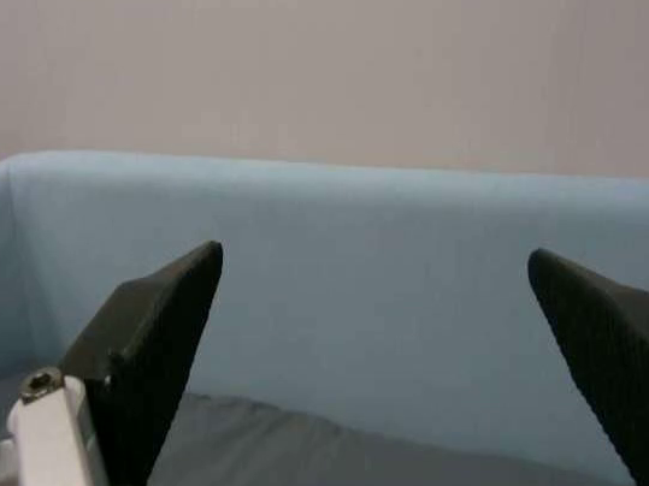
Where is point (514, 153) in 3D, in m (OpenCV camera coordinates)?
(0.331, -0.117, 0.665)

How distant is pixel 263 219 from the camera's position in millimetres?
741

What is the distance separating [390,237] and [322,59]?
0.28 meters

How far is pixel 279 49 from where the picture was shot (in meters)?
0.75

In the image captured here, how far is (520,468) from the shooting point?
0.64 metres

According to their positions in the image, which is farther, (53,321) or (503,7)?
(53,321)

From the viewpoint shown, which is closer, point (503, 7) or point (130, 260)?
point (503, 7)

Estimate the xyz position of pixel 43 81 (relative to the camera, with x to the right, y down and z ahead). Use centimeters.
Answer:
(-64.8, -28.0, 93.8)

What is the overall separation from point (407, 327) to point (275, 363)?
0.915ft

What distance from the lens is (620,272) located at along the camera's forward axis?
573mm

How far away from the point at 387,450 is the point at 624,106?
570mm

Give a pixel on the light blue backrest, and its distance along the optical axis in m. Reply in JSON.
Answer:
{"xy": [370, 283], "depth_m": 0.699}

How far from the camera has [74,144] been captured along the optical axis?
950 mm

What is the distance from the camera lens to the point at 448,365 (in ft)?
2.25

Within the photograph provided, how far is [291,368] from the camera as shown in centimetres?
78.5

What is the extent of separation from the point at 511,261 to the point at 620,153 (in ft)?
0.74

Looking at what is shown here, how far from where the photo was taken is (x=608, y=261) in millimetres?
573

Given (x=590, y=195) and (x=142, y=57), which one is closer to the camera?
(x=590, y=195)
